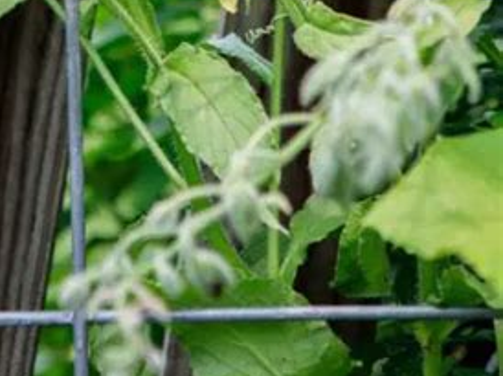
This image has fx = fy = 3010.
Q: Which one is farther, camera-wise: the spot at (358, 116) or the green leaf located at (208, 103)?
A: The green leaf located at (208, 103).
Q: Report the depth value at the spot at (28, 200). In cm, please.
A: 144.2 cm.
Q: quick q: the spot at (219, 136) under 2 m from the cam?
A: Yes.
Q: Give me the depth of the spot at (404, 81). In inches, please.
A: 39.2 in.
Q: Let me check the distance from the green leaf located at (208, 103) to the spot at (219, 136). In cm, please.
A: 1.5 cm.
